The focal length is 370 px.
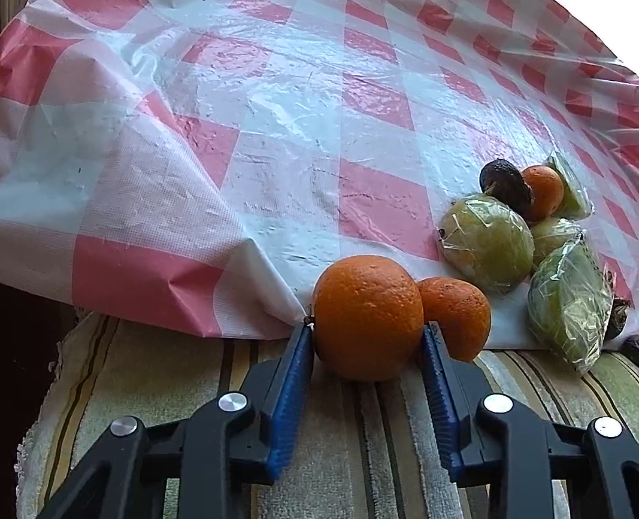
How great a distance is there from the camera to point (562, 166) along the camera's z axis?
0.782 ft

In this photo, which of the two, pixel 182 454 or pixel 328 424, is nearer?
pixel 182 454

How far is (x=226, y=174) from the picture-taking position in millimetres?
167

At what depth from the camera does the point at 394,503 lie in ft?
0.316

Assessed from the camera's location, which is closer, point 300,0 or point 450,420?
point 450,420

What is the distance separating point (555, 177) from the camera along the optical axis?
213mm

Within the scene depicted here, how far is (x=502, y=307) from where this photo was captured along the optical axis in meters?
0.178

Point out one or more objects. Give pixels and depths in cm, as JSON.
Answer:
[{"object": "smaller orange", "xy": [459, 316], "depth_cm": 12.5}, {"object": "big orange", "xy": [368, 316], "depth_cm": 10.7}, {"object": "checked cloth", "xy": [270, 96], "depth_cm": 21.2}, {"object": "striped towel", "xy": [368, 475], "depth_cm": 10.4}]

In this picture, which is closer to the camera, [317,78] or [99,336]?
[99,336]

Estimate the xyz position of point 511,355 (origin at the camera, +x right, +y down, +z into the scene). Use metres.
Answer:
(0.094, 0.049, 0.162)

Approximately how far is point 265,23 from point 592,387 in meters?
0.360

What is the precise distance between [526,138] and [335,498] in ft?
1.239

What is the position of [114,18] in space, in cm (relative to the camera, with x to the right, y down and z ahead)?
(-15.0, -16.1, 18.6)

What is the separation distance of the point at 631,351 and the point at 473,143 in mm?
211

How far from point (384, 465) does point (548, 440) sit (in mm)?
59

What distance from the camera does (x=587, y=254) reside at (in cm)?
16.0

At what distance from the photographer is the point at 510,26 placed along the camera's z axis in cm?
49.2

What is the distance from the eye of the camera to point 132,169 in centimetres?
11.6
